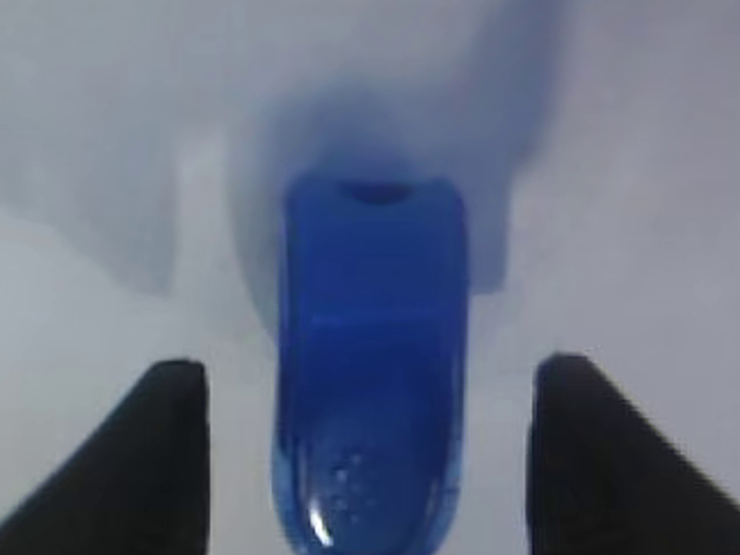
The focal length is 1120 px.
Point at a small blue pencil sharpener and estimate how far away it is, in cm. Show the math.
Position in the image: (375, 254)
Endpoints: (279, 376), (461, 384)
Size in the image = √((461 - 279)² + (384 - 376)²) = 182 px
Real size ≈ 1.8 cm
Distance = focal length · real size / size in the image = 1120 · 1.8 / 182 = 11.1 cm
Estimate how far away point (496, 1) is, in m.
0.128
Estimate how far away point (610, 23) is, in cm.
12.9
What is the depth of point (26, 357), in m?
0.145
